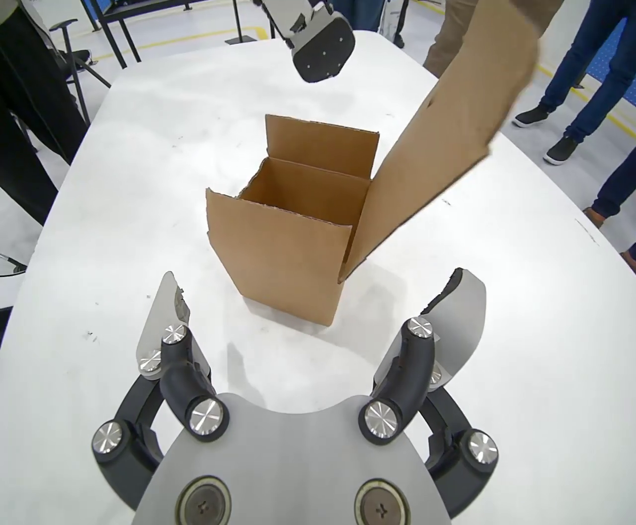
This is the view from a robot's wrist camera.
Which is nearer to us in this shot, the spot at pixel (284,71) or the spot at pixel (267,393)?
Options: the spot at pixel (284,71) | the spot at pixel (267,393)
the spot at pixel (267,393)
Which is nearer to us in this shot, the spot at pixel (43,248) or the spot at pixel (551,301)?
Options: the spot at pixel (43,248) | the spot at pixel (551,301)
the spot at pixel (551,301)
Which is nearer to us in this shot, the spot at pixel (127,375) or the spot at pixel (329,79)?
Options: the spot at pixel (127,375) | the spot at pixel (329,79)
the spot at pixel (127,375)
